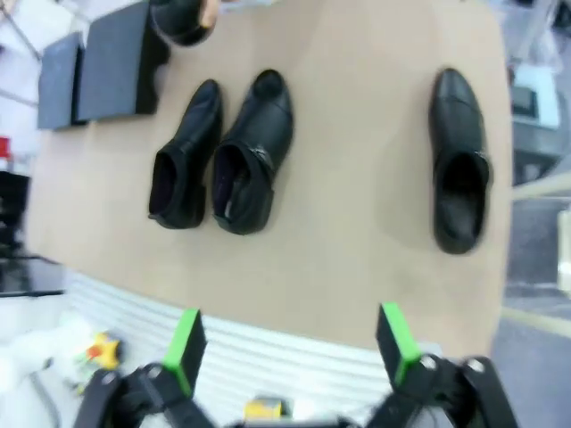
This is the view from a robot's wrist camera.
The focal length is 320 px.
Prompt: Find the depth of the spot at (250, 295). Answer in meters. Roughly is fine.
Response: The spot at (250, 295) sits about 0.51 m away.

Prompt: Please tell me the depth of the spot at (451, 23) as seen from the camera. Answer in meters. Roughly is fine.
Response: Somewhere near 0.42 m.

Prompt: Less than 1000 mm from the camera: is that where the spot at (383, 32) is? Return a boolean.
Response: true

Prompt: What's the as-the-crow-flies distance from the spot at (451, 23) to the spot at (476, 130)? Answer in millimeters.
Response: My estimate is 229 mm.

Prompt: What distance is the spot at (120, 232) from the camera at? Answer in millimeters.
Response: 622 mm, roughly.

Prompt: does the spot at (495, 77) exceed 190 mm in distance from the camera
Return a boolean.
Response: true

